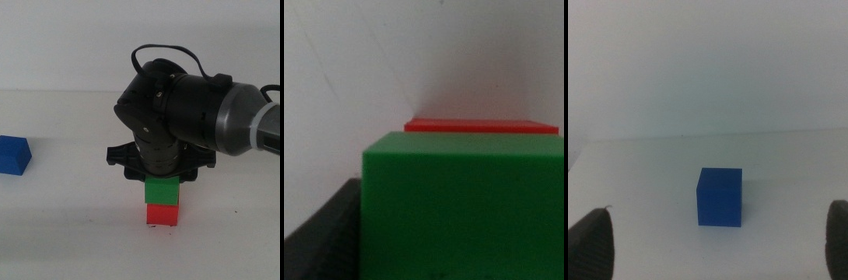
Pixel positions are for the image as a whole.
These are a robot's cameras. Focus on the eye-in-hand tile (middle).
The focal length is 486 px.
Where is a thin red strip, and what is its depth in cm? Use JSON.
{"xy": [481, 125], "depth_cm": 18.8}
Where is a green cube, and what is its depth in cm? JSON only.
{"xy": [484, 211], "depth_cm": 10.0}
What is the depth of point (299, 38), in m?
0.195
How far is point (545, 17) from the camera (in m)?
0.199
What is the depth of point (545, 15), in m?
0.199
